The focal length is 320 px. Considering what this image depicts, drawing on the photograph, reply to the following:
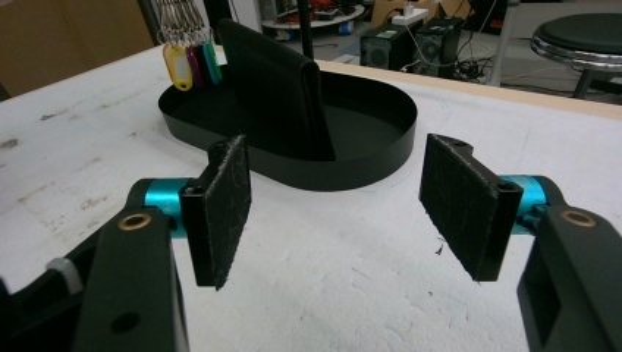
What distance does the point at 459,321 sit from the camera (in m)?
0.164

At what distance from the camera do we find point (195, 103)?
40.6cm

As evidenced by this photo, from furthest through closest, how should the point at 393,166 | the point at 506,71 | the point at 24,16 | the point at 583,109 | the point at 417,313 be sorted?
1. the point at 506,71
2. the point at 24,16
3. the point at 583,109
4. the point at 393,166
5. the point at 417,313

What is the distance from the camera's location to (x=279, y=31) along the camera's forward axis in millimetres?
2818

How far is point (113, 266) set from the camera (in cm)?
6.0

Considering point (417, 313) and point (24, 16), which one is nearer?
point (417, 313)

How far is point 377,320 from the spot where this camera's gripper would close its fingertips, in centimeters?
9.5

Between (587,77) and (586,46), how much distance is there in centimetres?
17.6

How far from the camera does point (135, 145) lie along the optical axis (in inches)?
13.53

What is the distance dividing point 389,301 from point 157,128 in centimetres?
32.0

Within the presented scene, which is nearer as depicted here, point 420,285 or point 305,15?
point 420,285

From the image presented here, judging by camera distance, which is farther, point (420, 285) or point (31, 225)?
point (31, 225)

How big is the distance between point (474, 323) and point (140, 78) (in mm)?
560

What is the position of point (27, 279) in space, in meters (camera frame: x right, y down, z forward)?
(-0.193, 0.071, 0.216)

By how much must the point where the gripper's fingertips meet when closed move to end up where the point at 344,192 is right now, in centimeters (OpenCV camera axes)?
(1.7, 0.7, 13.9)

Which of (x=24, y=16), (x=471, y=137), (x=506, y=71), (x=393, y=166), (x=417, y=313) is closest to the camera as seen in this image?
(x=417, y=313)

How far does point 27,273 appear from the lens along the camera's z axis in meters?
0.220

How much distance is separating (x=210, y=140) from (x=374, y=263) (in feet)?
0.617

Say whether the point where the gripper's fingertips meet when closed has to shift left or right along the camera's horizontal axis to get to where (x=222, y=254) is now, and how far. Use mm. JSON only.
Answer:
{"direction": "left", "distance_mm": 33}

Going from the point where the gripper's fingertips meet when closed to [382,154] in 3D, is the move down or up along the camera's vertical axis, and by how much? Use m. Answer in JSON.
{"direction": "up", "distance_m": 0.022}

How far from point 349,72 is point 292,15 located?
2617 mm

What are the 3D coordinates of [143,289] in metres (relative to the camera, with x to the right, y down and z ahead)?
(-0.029, 0.020, 0.055)

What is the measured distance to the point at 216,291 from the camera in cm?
19.4

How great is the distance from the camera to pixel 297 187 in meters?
0.261

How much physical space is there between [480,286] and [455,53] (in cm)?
178.3

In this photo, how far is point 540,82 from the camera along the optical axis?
1.711m

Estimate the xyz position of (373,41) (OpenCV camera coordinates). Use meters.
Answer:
(0.298, -0.636, 1.512)
